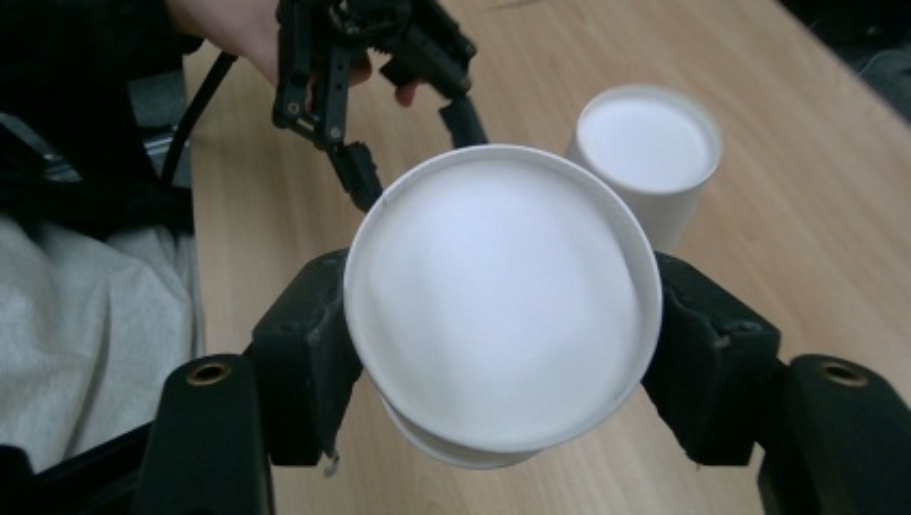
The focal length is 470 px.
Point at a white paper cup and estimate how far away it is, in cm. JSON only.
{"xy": [503, 284], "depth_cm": 8.4}
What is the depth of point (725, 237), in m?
0.36
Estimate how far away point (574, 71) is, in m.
0.45
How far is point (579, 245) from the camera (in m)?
0.09
